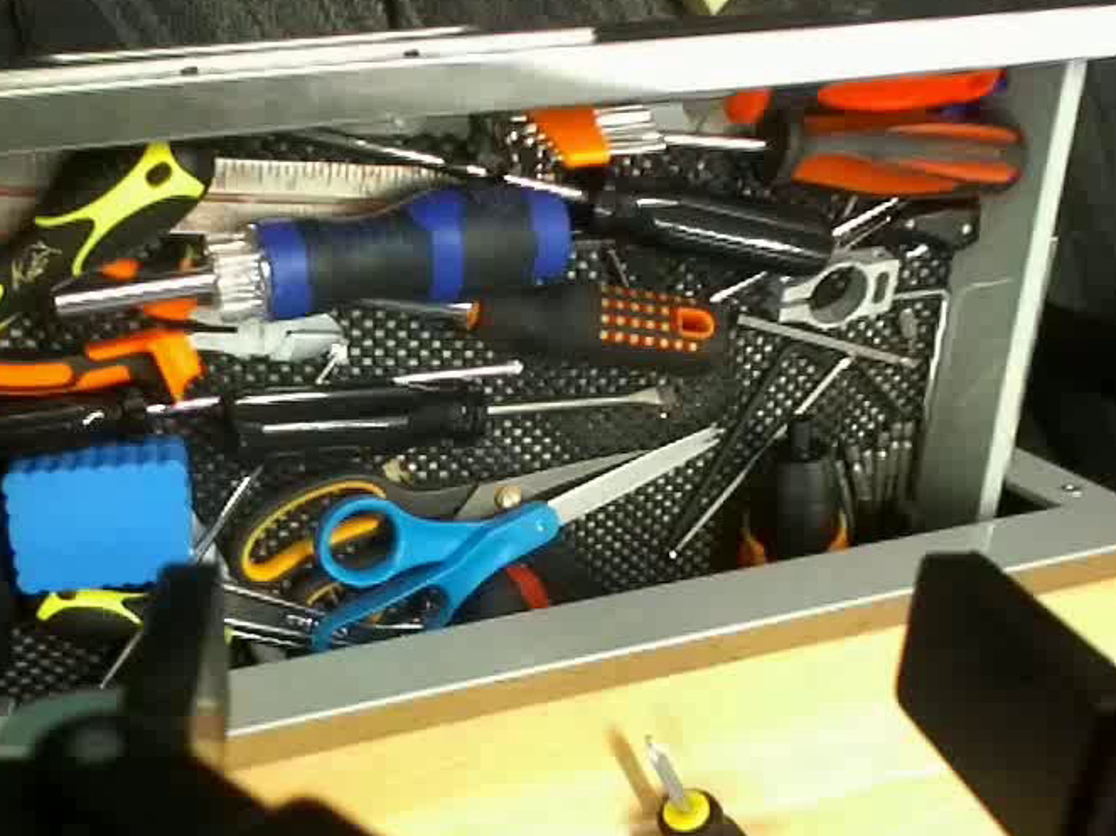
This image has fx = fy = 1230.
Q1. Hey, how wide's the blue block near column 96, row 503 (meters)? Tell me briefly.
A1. About 0.066 m across.

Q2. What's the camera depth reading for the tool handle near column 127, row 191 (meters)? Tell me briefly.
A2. Close to 0.398 m.

